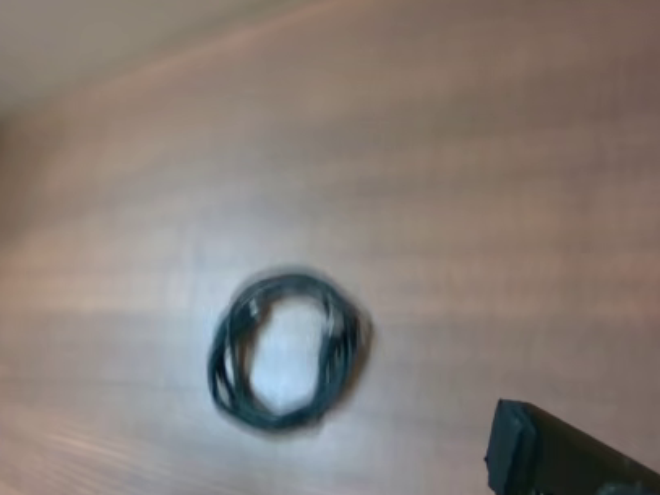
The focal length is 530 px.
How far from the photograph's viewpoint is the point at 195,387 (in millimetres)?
466

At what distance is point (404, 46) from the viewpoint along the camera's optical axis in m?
0.52

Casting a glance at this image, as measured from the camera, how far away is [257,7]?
63.9 centimetres

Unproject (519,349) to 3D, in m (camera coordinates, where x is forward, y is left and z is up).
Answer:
(0.368, -0.122, -0.066)

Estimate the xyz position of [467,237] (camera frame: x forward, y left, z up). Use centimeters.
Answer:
(41.3, -10.1, 0.8)

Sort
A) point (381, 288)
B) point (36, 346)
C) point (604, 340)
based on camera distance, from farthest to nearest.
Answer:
1. point (36, 346)
2. point (381, 288)
3. point (604, 340)

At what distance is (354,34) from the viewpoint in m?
0.55

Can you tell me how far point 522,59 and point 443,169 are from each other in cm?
11.2

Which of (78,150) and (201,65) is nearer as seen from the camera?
(201,65)

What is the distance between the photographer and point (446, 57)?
1.604 feet

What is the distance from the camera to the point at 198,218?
0.55 metres

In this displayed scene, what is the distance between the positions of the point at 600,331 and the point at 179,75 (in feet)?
1.84

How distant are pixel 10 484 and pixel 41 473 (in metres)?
0.05

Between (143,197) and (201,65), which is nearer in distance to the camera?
(143,197)

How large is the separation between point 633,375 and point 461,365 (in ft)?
0.32

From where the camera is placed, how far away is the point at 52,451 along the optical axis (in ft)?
1.68

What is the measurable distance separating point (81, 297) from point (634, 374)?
0.53 metres

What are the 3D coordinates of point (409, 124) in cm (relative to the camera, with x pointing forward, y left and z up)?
(47.7, -6.8, 10.9)

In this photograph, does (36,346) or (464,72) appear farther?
(36,346)

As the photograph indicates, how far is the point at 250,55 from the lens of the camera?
2.033 ft

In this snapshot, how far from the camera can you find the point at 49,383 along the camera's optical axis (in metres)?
0.55

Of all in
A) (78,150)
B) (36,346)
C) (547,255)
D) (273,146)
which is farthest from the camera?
(78,150)
